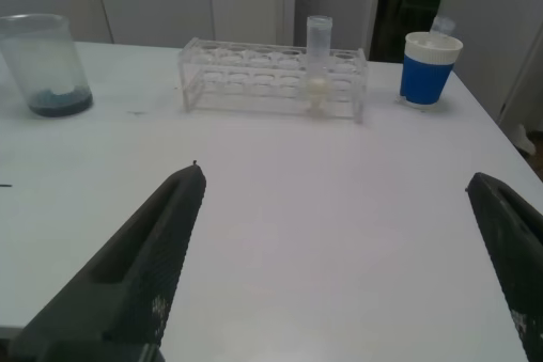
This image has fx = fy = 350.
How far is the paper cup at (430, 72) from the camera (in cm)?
47.5
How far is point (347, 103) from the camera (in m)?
0.50
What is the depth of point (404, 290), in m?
0.27
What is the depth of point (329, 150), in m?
0.41
